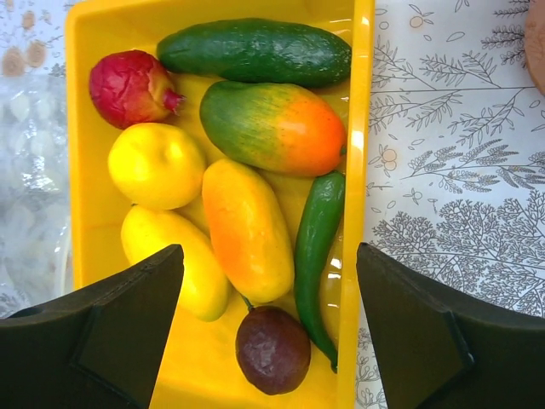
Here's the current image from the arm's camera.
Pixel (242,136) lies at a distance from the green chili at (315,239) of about 9.1 cm.
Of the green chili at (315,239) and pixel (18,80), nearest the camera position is the green chili at (315,239).
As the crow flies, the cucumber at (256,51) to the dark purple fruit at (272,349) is 21.5 cm.
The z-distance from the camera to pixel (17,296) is 41.8 cm.
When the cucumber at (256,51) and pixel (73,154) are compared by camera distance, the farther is pixel (73,154).
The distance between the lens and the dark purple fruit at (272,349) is 24.3 cm.
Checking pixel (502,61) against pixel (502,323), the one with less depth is pixel (502,323).
